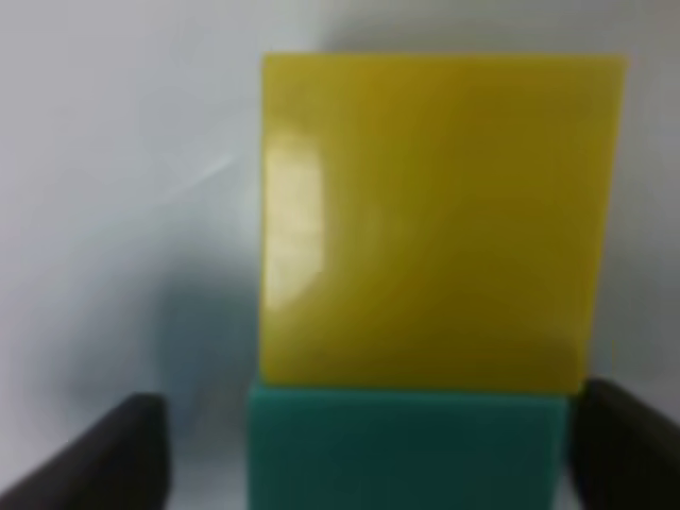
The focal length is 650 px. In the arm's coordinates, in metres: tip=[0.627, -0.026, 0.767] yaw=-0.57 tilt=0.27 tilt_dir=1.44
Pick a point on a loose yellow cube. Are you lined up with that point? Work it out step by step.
Loose yellow cube: pixel (436, 223)
Where the gripper would land: (355, 417)
Error right in the image ≈ 0.012 m
Error up in the image ≈ 0.039 m
Image right, in the arm's axes = (cos(yaw), sin(yaw)) = (cos(-0.57), sin(-0.57)) = (0.842, -0.540)
Image up, in the arm's axes = (-sin(yaw), cos(yaw)) = (0.540, 0.842)
Move = error right * image right + error up * image up = 0.012 * (0.842, -0.540) + 0.039 * (0.540, 0.842) = (0.031, 0.026) m
Target = tip + move = (0.627, -0.026) + (0.031, 0.026) = (0.658, 0.000) m
Length of the move = sqrt(0.031^2 + 0.026^2) = 0.040 m
Lined up (within 0.02 m)? 0.040 >= 0.02, so no
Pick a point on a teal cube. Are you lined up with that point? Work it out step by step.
Teal cube: pixel (404, 446)
Where the gripper would land: (355, 417)
Error right in the image ≈ 0.009 m
Error up in the image ≈ 0.005 m (measured in the arm's xy plane; from this camera angle, the point appears below the landing spot)
Image right, in the arm's axes = (cos(yaw), sin(yaw)) = (cos(-0.57), sin(-0.57)) = (0.842, -0.540)
Image up, in the arm's axes = (-sin(yaw), cos(yaw)) = (0.540, 0.842)
Move = error right * image right + error up * image up = 0.009 * (0.842, -0.540) + 0.005 * (0.540, 0.842) = (0.010, -0.001) m
Target = tip + move = (0.627, -0.026) + (0.010, -0.001) = (0.637, -0.027) m
Length of the move = sqrt(0.010^2 + (-0.001)^2) = 0.010 m
Lined up (within 0.02 m)? 0.010 < 0.02, so yes
